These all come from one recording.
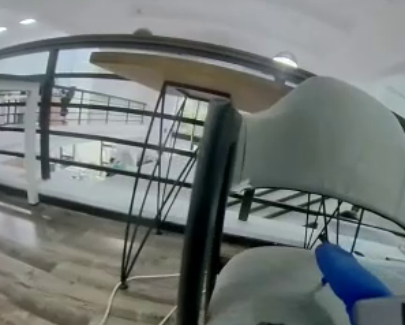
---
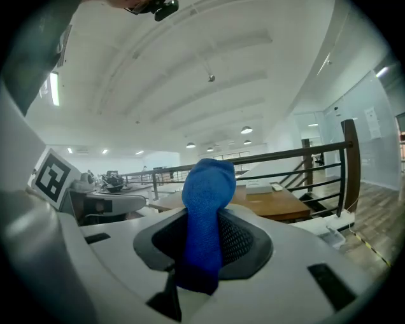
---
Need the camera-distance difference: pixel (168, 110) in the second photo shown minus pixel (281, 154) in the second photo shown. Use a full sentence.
With pixel (281, 154) in the second photo shown set to zero depth, pixel (168, 110) in the second photo shown sits at 2922 millimetres.

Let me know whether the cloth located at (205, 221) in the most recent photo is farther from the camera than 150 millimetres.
No

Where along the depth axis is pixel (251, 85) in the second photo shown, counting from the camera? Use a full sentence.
From the lens, pixel (251, 85) in the second photo shown is about 2651 millimetres away.

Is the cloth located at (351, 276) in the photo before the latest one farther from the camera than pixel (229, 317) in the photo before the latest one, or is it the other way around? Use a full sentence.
Between the cloth located at (351, 276) in the photo before the latest one and pixel (229, 317) in the photo before the latest one, the greater distance from the camera belongs to pixel (229, 317) in the photo before the latest one.

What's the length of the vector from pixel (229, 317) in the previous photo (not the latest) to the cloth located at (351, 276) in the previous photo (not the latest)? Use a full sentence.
The cloth located at (351, 276) in the previous photo (not the latest) lies at a distance from pixel (229, 317) in the previous photo (not the latest) of about 126 millimetres.

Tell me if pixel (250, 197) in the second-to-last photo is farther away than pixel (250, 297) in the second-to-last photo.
Yes

